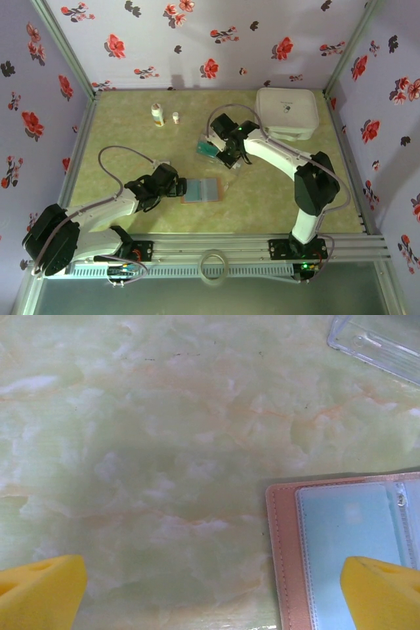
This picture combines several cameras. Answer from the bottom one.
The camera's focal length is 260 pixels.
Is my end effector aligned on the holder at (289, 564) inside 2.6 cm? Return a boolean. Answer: false
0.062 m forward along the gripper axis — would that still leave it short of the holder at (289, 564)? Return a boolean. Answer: false
